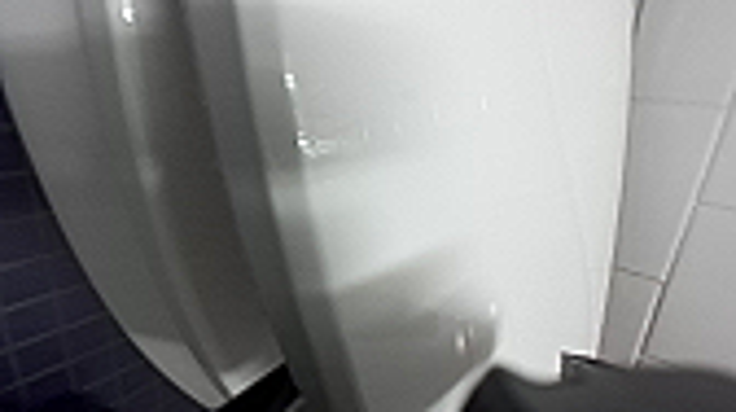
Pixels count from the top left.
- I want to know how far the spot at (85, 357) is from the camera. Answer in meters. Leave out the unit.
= 0.53
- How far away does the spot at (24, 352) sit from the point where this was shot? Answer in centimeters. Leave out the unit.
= 47
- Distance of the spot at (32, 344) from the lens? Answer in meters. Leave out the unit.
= 0.48
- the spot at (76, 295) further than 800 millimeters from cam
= No
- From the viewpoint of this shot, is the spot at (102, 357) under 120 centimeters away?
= Yes
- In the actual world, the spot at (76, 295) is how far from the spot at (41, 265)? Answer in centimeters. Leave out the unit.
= 6
